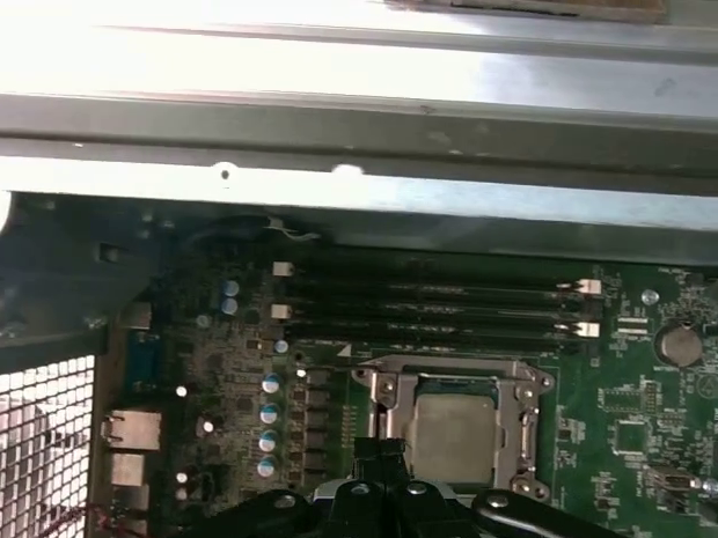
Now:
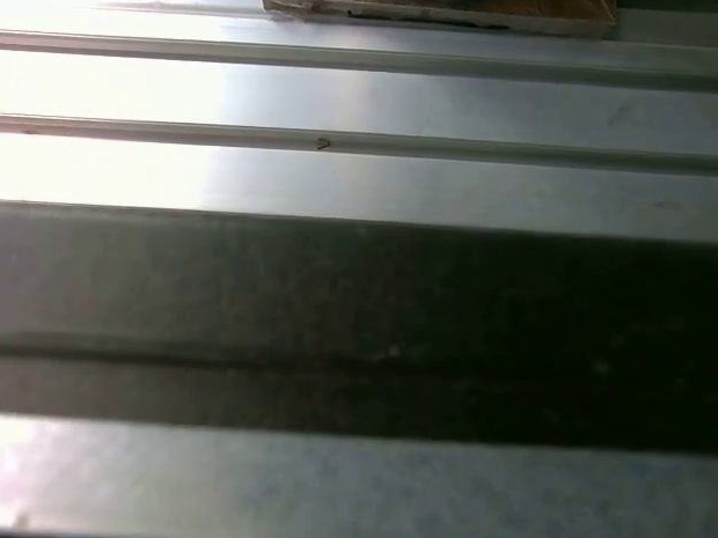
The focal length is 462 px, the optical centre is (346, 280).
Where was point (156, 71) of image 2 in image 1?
[298, 50]
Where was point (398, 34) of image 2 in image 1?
[490, 20]
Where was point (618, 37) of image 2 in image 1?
[667, 22]
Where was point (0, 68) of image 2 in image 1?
[173, 49]
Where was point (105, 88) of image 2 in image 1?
[257, 64]
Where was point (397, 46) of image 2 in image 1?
[490, 31]
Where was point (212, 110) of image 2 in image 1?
[343, 82]
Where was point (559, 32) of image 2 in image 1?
[620, 19]
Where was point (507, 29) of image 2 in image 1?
[577, 16]
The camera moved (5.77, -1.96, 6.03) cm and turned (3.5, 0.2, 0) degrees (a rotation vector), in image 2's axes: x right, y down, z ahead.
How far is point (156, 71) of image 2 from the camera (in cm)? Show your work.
Same point in image 1: (298, 50)
Lens distortion: small
Corrected for the turn = (298, 50) rotated by (-3.5, -0.2, 0) degrees = (298, 84)
Shift in x = 298 − 156 = 142 px
Pixels from centre = 298 − 346 = -48 px
Depth = (focal length × move right − pixels from centre × move ahead) ÷ shift = (462 × 5.77 − (-48) × 6.03) ÷ 142 = (2665.74 − (-289.44)) ÷ 142 = 2955.18 ÷ 142 = 20.8 cm
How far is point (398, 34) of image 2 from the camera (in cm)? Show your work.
Same point in image 1: (490, 20)
Lens distortion: small
Corrected for the turn = (490, 20) rotated by (-3.5, -0.2, 0) degrees = (484, 56)
Shift in x = 484 − 398 = 86 px
Pixels from centre = 484 − 346 = 138 px
Depth = (focal length × move right − pixels from centre × move ahead) ÷ shift = (462 × 5.77 − 138 × 6.03) ÷ 86 = (2665.74 − 832.14) ÷ 86 = 1833.6 ÷ 86 = 21.3 cm
